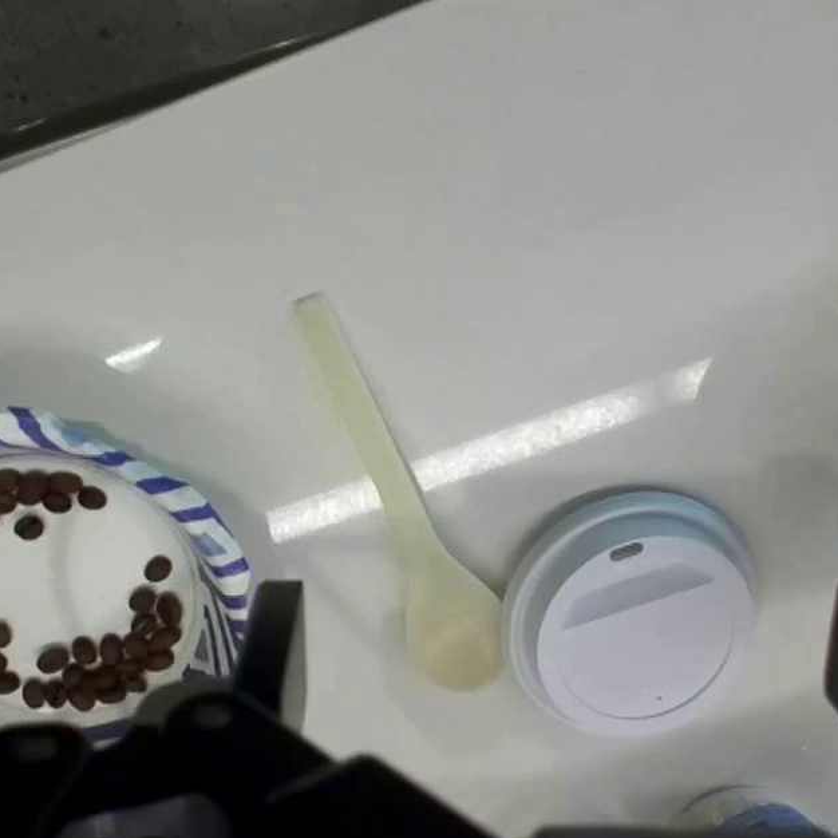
The true width of the lid at (629, 611) is 8.5 centimeters.
